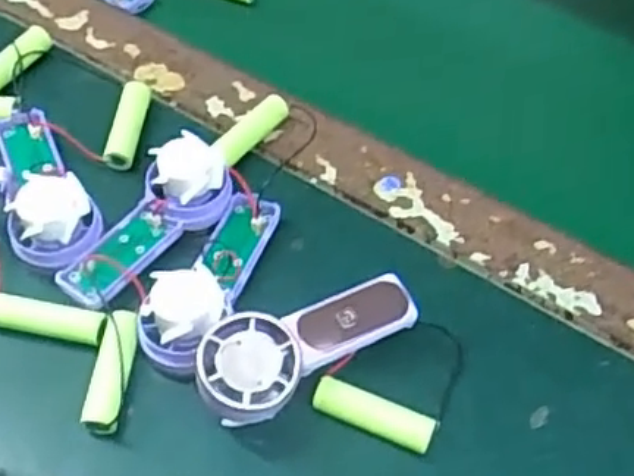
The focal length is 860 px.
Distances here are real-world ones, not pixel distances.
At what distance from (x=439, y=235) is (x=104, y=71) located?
0.685ft

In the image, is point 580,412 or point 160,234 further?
point 160,234

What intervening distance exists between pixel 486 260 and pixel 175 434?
0.160 m

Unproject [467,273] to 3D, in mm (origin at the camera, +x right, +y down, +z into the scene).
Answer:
(70, 17, 401)

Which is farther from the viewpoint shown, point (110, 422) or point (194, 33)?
point (194, 33)

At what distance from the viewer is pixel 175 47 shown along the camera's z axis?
0.487 metres

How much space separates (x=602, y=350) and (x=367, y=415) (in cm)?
11.1

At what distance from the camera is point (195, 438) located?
0.357m

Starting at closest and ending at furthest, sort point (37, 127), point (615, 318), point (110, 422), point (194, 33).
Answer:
1. point (110, 422)
2. point (615, 318)
3. point (37, 127)
4. point (194, 33)

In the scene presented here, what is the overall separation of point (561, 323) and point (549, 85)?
18.2cm

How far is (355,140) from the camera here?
443 mm

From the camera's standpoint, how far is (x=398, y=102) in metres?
0.554

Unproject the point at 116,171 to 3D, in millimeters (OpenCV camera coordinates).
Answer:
(-100, -34, 437)

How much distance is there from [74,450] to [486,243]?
0.203 metres

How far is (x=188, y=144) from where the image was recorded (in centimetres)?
40.4

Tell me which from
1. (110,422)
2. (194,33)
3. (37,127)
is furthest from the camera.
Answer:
(194,33)

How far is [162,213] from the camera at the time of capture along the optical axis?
40.4 cm

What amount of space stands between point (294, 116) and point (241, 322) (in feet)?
0.478

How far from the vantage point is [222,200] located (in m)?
0.407

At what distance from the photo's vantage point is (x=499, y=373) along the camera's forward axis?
370mm

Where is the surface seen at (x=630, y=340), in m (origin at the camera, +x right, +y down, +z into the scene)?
(0.139, 0.045, 0.378)

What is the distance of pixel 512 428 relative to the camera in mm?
356
